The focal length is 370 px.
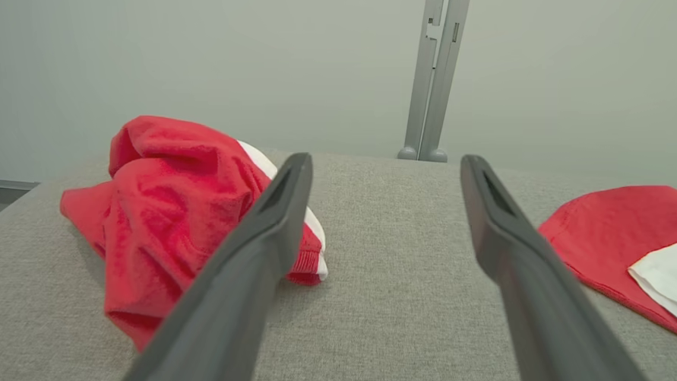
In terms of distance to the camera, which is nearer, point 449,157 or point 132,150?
point 132,150

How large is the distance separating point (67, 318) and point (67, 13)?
2.169 ft

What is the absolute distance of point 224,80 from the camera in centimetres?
71.9

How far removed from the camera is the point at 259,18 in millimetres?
652

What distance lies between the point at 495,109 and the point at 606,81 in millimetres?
220

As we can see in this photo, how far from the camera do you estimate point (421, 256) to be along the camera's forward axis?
11.91 inches

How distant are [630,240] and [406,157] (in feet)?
1.61

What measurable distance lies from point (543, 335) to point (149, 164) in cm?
21.9

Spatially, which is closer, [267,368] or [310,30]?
[267,368]

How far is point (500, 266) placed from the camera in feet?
0.26

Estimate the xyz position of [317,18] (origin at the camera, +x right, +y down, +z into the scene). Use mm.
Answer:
(-39, -308, 643)

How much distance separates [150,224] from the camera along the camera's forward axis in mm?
191

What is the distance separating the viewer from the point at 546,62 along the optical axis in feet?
2.12

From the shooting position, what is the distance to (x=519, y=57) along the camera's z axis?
2.118ft

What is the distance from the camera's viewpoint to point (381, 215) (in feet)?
1.14

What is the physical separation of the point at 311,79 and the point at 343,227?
45.1 cm

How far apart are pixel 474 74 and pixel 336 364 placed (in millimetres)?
604

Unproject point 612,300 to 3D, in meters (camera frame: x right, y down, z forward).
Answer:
(0.205, 0.084, 0.269)

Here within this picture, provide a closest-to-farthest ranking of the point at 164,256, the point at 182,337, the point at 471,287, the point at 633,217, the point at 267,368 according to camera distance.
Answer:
1. the point at 182,337
2. the point at 164,256
3. the point at 267,368
4. the point at 471,287
5. the point at 633,217

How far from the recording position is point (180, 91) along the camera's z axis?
0.74 meters

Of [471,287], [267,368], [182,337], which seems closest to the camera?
[182,337]

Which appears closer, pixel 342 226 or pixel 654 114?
pixel 342 226

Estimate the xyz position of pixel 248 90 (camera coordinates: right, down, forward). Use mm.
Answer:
(-173, -195, 725)
